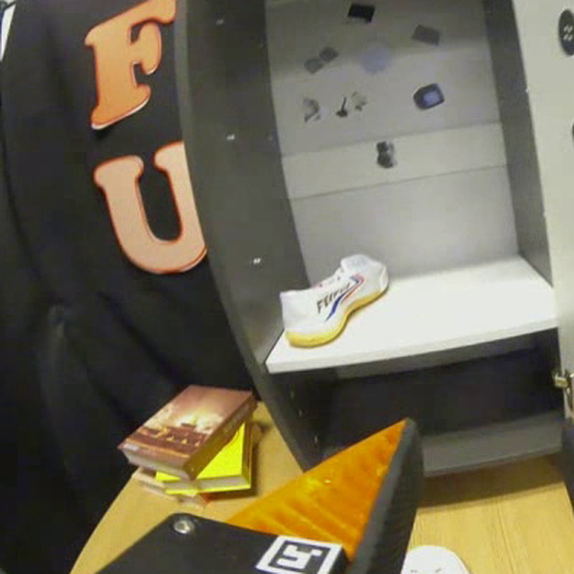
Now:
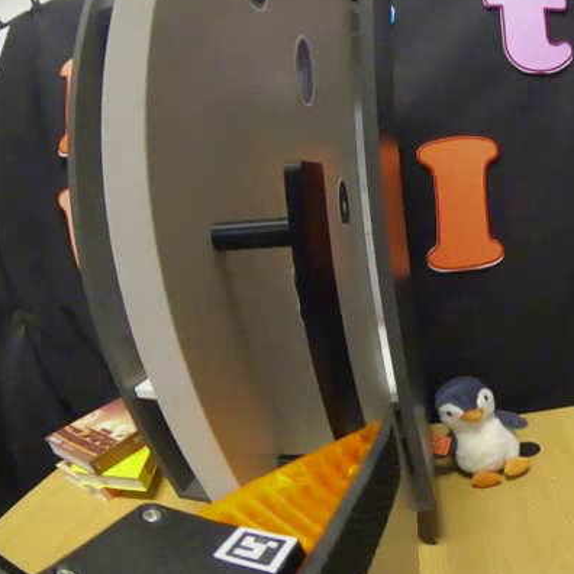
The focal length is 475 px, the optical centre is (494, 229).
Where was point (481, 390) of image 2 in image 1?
out of view
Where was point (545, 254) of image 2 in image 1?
out of view
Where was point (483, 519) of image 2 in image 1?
out of view
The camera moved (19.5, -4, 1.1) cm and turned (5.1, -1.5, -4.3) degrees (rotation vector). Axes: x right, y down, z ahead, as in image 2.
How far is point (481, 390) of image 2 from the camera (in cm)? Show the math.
In image 1: out of view, so can't triangulate
Depth by eye ~ 71.2 cm
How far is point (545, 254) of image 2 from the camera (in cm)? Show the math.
In image 1: out of view, so can't triangulate
Depth by eye ~ 90.5 cm
